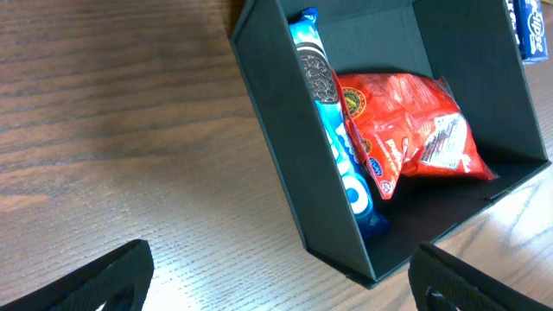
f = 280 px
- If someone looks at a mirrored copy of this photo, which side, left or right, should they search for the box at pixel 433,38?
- Left.
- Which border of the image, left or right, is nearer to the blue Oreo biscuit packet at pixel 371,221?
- Right.
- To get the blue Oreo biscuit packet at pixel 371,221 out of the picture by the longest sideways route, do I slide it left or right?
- Left.
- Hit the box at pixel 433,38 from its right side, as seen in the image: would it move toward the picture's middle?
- Yes.
